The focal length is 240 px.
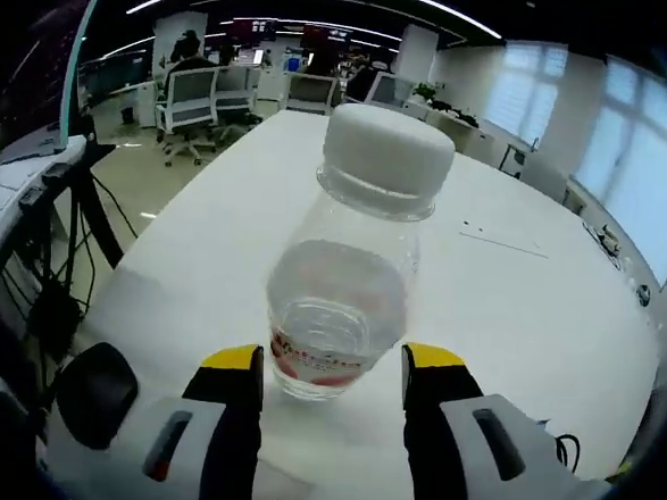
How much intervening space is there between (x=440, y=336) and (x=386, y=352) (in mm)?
63

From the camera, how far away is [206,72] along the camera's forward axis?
4.468 ft

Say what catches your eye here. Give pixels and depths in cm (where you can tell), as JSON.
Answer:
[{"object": "white table", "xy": [531, 301], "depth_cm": 27.0}, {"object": "white cap", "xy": [386, 161], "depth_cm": 4.6}, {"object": "clear bottle", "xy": [345, 284]}]

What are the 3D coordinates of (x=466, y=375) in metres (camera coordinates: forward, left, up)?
(0.069, -0.048, -0.046)

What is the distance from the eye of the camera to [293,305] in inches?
2.84

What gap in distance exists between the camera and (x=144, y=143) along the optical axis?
2.04 meters

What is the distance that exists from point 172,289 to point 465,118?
3.68 m

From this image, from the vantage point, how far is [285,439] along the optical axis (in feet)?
0.41

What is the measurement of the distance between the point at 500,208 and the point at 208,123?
224.1 centimetres

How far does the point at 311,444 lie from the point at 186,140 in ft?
8.30

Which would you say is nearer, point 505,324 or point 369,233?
point 369,233

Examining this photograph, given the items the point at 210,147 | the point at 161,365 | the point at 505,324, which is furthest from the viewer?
the point at 210,147

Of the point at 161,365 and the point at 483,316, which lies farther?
the point at 483,316

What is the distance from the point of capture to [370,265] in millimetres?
64

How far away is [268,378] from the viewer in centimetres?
15.6

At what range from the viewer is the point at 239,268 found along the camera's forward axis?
0.23m

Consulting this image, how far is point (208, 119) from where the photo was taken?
169.8 cm

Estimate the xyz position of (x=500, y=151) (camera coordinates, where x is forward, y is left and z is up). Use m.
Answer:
(2.570, -2.359, 1.361)
